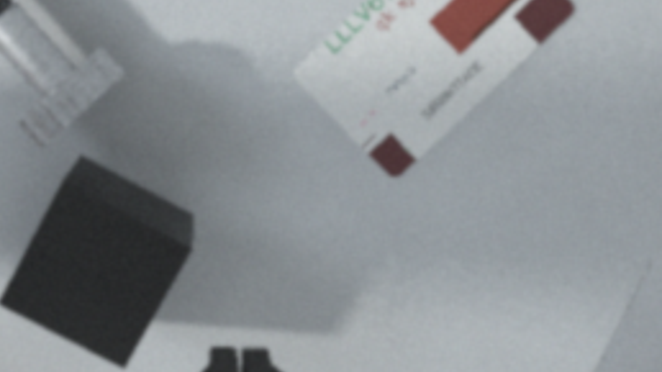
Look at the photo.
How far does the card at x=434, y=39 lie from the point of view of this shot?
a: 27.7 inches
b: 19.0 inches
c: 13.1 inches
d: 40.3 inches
c: 13.1 inches
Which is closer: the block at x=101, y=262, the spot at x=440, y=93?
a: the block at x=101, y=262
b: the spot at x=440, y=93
a: the block at x=101, y=262
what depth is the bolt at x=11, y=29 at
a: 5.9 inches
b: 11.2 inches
b: 11.2 inches
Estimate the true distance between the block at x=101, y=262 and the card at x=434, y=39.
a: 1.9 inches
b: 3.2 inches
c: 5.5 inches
c: 5.5 inches
